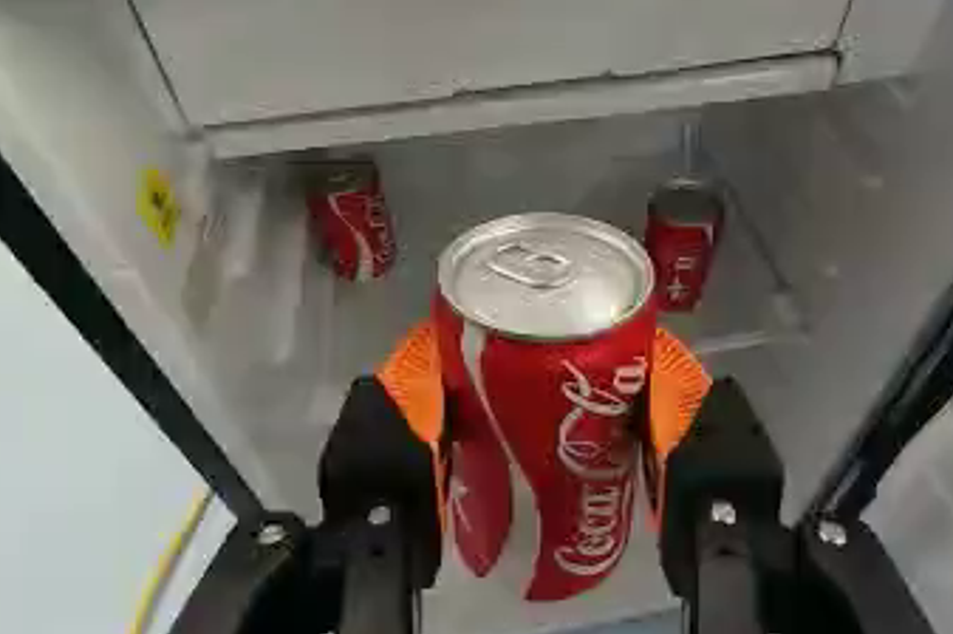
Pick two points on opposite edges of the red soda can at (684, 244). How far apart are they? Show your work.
Actual size ≈ 10.6 cm
Edges: (684, 179), (684, 309)
Apparent size = 309 − 179 = 130 px
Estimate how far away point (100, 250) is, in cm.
26.1
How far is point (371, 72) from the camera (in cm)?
31.4
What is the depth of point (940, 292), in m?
0.391
